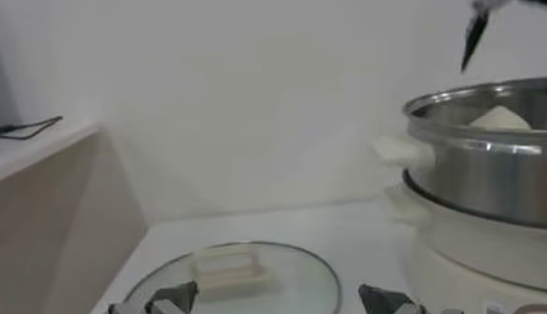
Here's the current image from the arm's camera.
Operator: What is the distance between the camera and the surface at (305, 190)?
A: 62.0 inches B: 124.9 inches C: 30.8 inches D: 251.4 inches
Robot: C
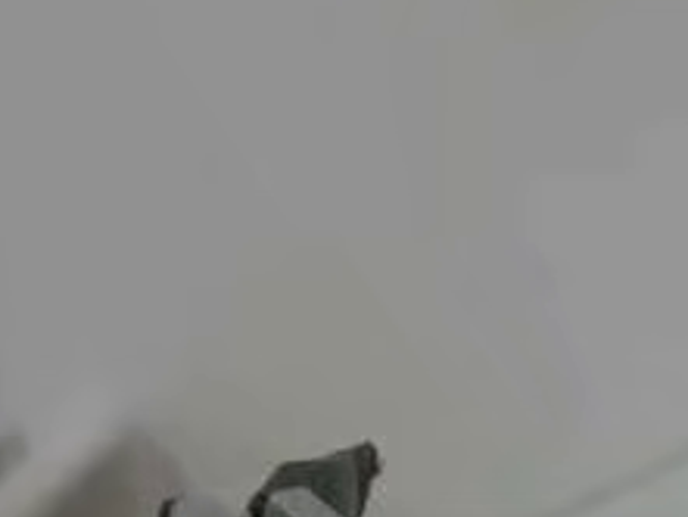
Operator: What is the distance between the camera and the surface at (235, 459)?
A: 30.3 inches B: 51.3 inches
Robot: A
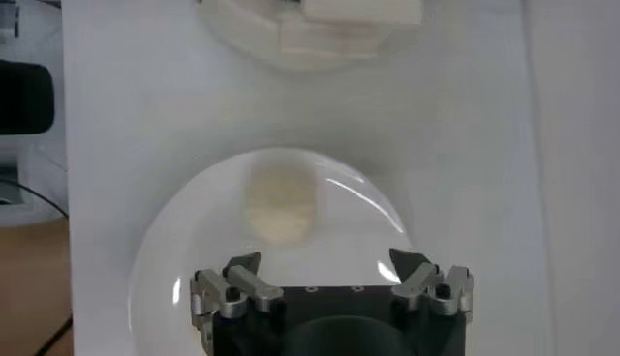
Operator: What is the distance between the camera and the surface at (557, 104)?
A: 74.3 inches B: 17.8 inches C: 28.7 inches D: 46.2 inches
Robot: B
